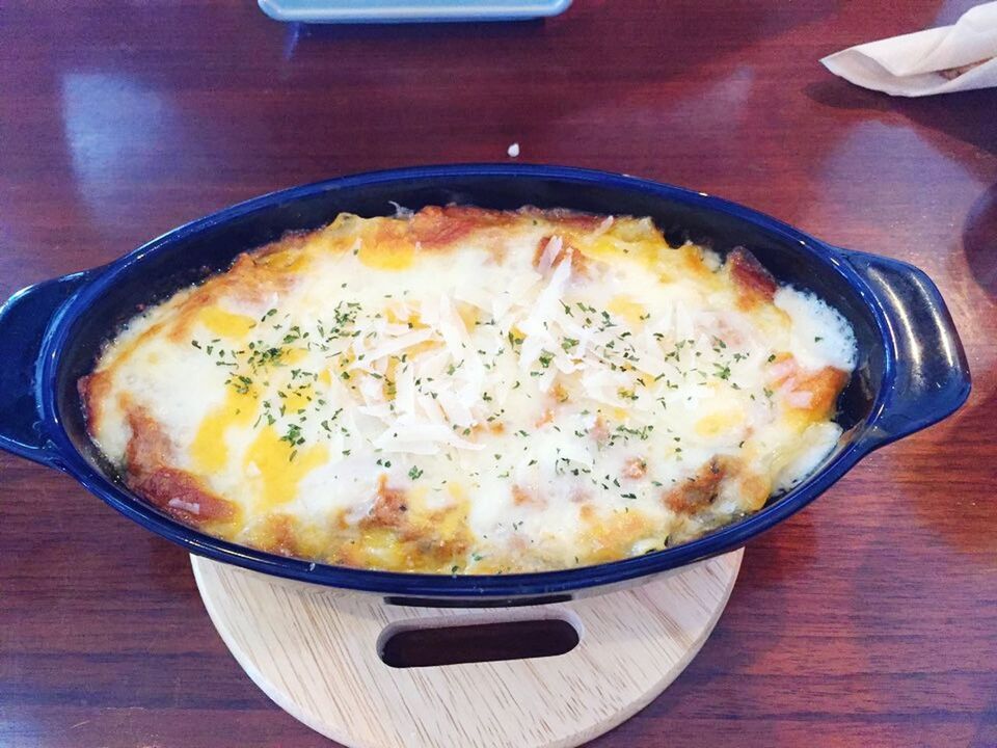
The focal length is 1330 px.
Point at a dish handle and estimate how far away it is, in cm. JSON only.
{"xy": [914, 349], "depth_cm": 32.5}
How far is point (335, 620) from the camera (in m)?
0.338
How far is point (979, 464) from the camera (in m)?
0.372
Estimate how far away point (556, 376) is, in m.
0.350
